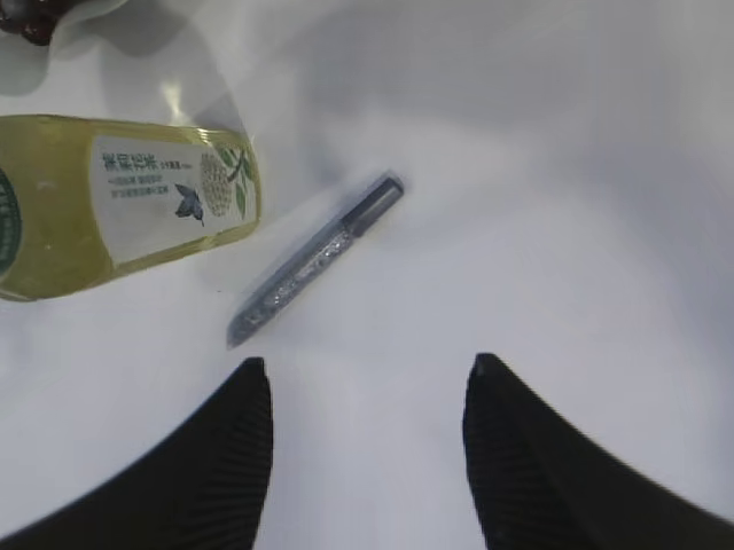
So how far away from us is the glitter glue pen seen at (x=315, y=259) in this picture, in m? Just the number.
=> 0.289
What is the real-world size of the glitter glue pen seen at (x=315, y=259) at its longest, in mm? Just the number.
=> 129
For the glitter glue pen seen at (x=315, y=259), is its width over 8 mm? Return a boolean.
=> true
